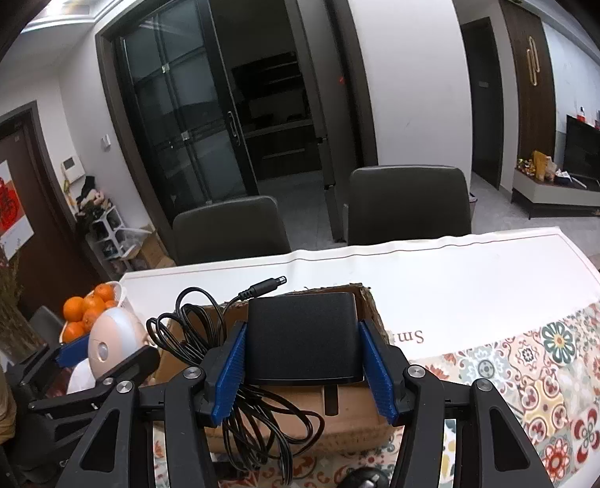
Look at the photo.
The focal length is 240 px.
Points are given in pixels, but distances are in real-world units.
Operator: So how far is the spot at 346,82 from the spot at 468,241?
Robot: The distance is about 107.9 centimetres.
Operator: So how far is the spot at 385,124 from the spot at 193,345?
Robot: The distance is about 126.1 centimetres.
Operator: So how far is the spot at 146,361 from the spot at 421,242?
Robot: The distance is about 53.5 centimetres.
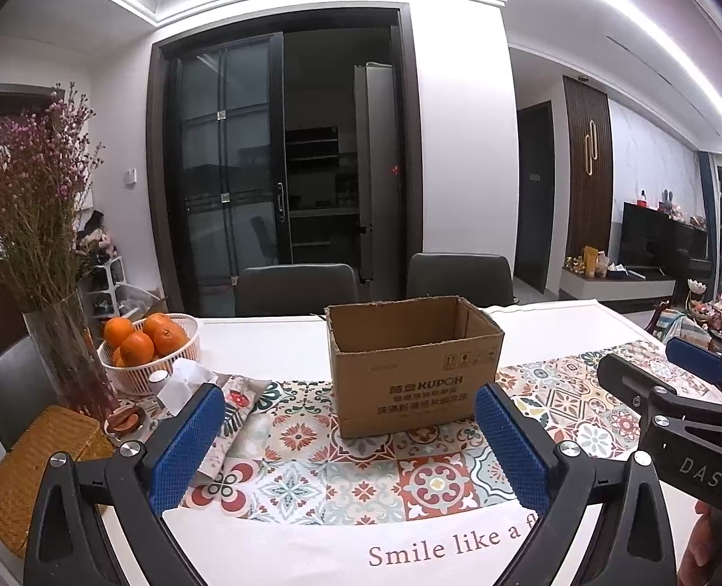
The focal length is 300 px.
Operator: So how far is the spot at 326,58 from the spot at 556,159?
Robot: The distance is about 255.4 centimetres.
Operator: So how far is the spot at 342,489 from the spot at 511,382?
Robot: The distance is about 35.7 centimetres.
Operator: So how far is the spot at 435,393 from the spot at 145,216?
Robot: The distance is about 181.0 centimetres.
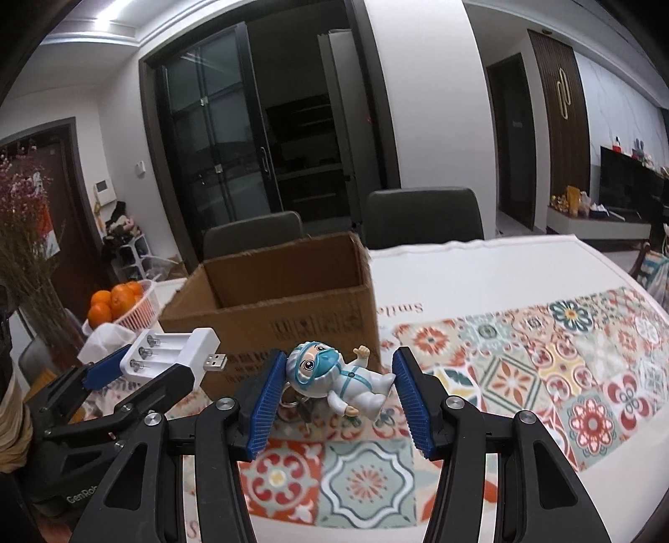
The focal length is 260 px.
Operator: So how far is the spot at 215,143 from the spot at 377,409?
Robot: The distance is about 173.2 centimetres.
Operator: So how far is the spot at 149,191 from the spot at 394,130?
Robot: The distance is about 164.2 centimetres.
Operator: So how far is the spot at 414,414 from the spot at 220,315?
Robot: The distance is about 19.4 centimetres.
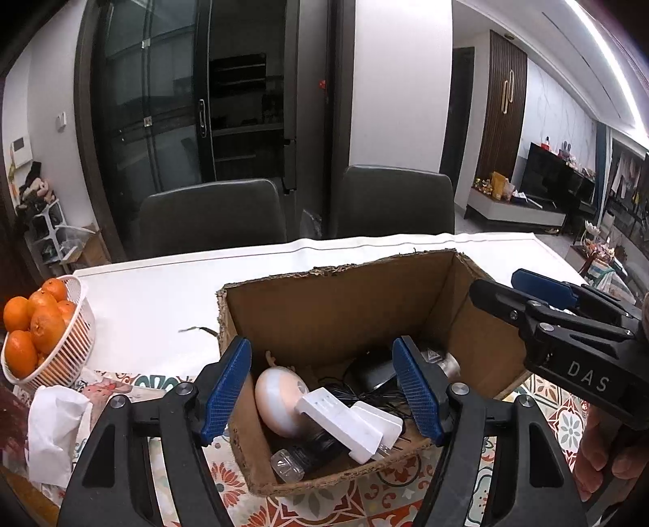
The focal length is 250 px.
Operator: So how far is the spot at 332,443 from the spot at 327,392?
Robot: The distance is about 5.5 centimetres.
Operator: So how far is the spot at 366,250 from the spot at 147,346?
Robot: The distance is about 43.3 centimetres.
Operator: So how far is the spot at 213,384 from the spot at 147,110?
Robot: The distance is about 149.2 centimetres.
